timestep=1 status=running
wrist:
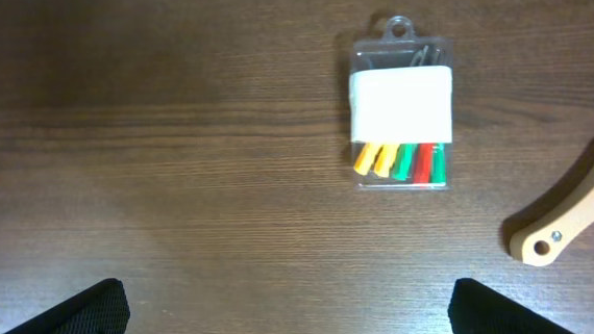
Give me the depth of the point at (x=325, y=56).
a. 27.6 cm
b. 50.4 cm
a
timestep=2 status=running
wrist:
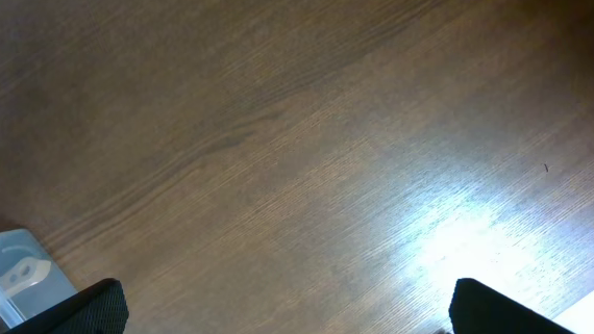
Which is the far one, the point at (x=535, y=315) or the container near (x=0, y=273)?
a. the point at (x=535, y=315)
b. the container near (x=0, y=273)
b
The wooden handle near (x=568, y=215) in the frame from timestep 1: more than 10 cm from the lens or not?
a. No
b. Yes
b
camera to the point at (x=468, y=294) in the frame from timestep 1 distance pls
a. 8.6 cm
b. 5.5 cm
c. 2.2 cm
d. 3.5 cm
a
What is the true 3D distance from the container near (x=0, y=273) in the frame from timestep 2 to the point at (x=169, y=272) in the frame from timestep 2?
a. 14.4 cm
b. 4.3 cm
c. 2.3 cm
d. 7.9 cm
a
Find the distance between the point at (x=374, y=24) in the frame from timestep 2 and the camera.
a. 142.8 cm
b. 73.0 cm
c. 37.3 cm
c
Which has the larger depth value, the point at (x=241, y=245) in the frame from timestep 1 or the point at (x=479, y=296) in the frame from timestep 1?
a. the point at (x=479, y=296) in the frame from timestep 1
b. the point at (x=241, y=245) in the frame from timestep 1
b
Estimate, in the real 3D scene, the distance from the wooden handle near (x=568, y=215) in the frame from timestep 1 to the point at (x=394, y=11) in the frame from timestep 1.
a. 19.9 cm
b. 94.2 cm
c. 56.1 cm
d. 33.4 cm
a
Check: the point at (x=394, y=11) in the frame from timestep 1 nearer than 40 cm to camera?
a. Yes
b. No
a
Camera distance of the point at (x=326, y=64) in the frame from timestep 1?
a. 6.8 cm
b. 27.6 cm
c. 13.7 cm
b
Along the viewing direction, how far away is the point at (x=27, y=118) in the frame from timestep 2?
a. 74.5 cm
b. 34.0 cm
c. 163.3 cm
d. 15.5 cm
b
